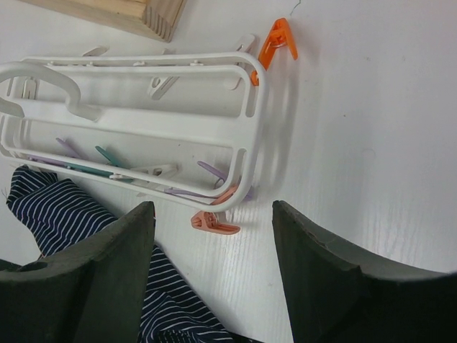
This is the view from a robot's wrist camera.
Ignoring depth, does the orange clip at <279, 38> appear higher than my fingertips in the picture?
Yes.
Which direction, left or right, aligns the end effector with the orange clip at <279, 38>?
The side of the gripper that the orange clip at <279, 38> is on is the right.
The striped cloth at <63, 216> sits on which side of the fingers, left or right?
Relative to the end effector, the striped cloth at <63, 216> falls on the left.
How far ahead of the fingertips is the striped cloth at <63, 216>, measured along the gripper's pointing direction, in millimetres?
In the gripper's forward direction, the gap from the tips to the striped cloth at <63, 216> measures 90 mm.
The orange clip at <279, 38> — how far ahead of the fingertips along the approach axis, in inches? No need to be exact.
Along the tool axis, the orange clip at <279, 38> sits beyond the tool tip by 7 in.
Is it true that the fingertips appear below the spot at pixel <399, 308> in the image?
No.
